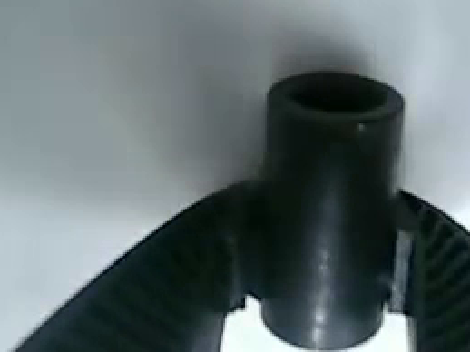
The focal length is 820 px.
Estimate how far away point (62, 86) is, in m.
0.147
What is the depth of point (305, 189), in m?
0.122
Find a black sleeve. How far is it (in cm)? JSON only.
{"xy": [331, 151], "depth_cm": 12.0}
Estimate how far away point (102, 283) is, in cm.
10.7
